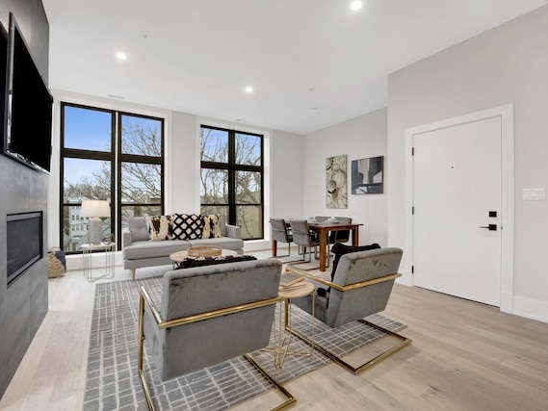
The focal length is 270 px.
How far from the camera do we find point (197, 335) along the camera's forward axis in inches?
54.5

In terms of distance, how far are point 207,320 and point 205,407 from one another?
0.53m

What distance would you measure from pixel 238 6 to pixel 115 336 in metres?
3.19

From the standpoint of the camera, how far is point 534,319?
8.77 feet

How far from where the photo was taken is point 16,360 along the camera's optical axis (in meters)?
1.81

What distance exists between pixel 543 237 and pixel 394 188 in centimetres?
164

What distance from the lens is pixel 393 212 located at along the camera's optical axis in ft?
12.9

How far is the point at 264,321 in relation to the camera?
1.61 m

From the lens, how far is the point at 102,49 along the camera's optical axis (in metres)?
3.20

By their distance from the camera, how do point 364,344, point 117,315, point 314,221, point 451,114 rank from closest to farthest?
point 364,344
point 117,315
point 451,114
point 314,221

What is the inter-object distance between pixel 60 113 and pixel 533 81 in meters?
6.36

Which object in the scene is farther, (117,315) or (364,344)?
(117,315)

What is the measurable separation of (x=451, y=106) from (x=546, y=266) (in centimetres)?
196

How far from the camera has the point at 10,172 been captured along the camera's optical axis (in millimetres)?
1765

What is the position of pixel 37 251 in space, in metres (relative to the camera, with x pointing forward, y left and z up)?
(2.52, 2.26, -0.44)

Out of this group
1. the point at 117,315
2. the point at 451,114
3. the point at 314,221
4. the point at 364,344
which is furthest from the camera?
the point at 314,221

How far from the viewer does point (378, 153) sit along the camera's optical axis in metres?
5.33

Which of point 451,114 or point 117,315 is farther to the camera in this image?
point 451,114

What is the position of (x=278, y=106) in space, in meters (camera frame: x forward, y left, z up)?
(5.17, -0.09, 1.91)

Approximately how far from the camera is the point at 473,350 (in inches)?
82.9

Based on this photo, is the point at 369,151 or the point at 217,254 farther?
the point at 369,151

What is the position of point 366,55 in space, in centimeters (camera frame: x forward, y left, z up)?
(339, -116, 189)

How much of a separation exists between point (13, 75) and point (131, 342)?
2.05 metres
